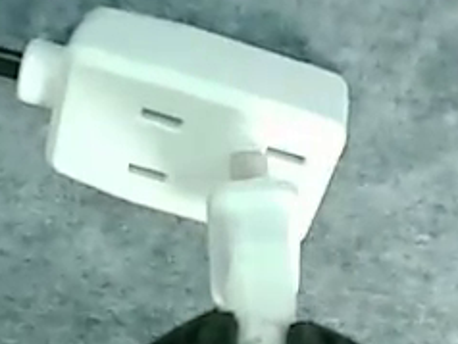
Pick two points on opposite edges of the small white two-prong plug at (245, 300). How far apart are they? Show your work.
True size: about 1.3 cm
Endpoints: (214, 300), (295, 300)
Size in pixels = 295 - 214 = 81 px
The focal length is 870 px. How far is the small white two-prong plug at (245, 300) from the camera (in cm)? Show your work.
Depth = focal length * true size / size in pixels = 870 * 1.3 / 81 = 14.0 cm
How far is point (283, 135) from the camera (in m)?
0.148
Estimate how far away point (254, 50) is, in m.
0.155
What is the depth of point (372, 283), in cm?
19.3
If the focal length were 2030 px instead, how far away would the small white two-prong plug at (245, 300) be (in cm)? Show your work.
Depth = focal length * true size / size in pixels = 2030 * 1.3 / 81 = 32.6 cm
